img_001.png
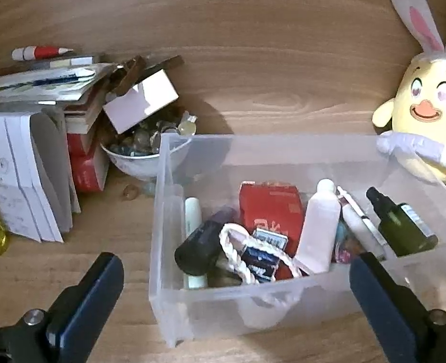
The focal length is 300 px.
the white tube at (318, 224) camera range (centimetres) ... 24.0
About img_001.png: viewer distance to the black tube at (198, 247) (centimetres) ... 19.7
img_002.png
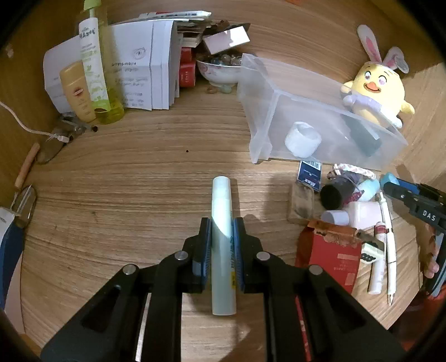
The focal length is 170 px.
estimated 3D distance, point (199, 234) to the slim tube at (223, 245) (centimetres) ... 1.9
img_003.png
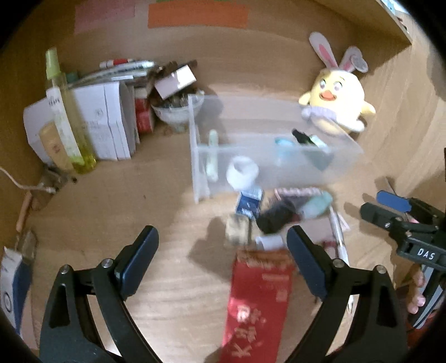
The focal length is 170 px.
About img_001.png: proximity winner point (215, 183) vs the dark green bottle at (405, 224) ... dark green bottle at (405, 224)
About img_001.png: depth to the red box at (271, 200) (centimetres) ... 26.5
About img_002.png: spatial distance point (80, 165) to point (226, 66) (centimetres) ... 24.7
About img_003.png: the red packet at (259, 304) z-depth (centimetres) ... 11.9
